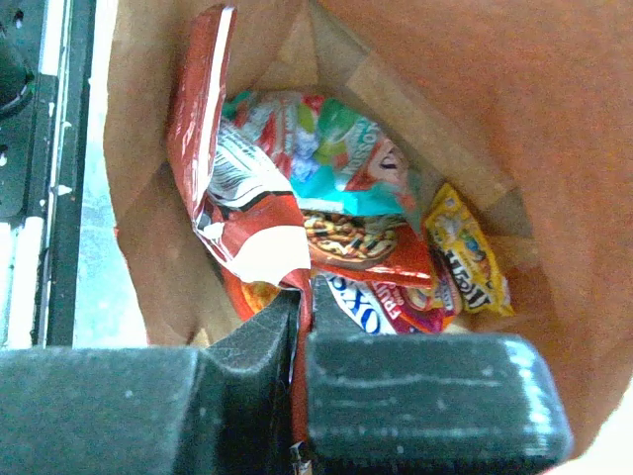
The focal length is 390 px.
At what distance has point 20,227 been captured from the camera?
267 mm

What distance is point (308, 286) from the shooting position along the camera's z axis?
0.402ft

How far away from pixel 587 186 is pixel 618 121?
0.046 m

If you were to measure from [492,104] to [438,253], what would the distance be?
0.136 m

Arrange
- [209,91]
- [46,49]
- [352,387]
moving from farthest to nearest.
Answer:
1. [46,49]
2. [209,91]
3. [352,387]

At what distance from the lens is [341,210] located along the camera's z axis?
0.275m

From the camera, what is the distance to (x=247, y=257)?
0.448 feet

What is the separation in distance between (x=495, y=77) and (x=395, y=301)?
0.176m

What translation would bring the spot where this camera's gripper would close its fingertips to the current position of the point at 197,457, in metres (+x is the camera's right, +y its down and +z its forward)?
(-0.008, 0.003, -0.116)

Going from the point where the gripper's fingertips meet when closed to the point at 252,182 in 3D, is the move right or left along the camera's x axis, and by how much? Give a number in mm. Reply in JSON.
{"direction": "left", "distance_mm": 26}

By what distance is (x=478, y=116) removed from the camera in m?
0.287

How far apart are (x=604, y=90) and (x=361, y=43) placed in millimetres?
185

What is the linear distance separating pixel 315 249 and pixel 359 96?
0.150 meters

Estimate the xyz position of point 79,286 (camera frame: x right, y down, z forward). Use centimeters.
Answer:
(-17.3, 3.7, 27.2)

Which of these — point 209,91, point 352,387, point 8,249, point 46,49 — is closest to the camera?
point 352,387

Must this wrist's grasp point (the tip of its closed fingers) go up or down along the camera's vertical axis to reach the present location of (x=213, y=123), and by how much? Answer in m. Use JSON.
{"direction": "up", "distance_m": 0.059}

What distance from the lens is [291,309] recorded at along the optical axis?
0.344 ft

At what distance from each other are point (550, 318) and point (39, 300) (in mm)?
375

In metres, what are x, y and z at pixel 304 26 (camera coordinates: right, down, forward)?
(-0.016, -0.172, 0.320)

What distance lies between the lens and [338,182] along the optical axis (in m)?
0.274

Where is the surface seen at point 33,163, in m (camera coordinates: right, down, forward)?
(-0.211, -0.052, 0.279)

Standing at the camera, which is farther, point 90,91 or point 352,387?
point 90,91

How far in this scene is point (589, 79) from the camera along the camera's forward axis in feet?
0.620

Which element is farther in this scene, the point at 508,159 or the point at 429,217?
the point at 429,217

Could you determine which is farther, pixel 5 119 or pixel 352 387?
pixel 5 119

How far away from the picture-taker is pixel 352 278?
272 mm

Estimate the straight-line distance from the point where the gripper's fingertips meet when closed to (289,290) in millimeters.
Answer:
29
